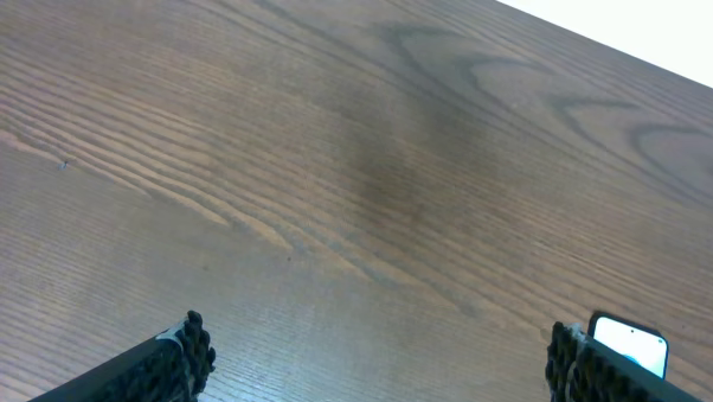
1. Determine the left-right offset of the phone located at (x=633, y=339) from the fingertips.
right: 23.4 cm
2. How far forward must the end effector still travel before its fingertips come level with the phone located at (x=633, y=339)?
19.8 cm
